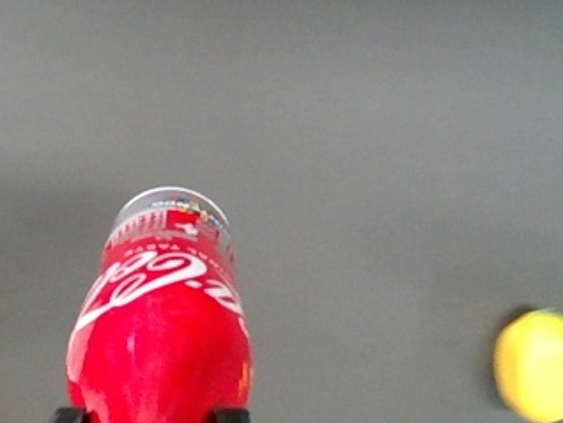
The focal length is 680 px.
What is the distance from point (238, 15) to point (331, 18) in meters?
0.064

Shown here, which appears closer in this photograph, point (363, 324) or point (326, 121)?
point (326, 121)

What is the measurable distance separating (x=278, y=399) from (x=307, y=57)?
0.262 m

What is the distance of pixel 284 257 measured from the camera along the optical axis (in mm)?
513

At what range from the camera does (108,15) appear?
0.460 metres

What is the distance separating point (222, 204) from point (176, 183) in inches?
1.46

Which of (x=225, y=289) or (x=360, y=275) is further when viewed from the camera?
(x=360, y=275)

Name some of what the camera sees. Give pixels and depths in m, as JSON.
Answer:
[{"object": "bottle", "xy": [154, 370], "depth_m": 0.145}]

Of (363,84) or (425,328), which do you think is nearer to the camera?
(363,84)

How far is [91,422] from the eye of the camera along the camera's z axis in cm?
14.0

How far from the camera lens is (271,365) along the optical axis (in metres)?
0.532

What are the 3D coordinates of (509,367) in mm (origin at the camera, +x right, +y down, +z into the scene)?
(164, 114, 525)

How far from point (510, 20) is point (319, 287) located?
0.229 metres

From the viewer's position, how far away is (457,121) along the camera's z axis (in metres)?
0.503

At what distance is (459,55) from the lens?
1.614 ft

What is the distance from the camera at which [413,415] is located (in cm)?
55.4

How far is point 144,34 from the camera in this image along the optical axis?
1.530 ft

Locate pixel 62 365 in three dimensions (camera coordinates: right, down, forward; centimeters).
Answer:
(-17.2, 12.2, 51.9)
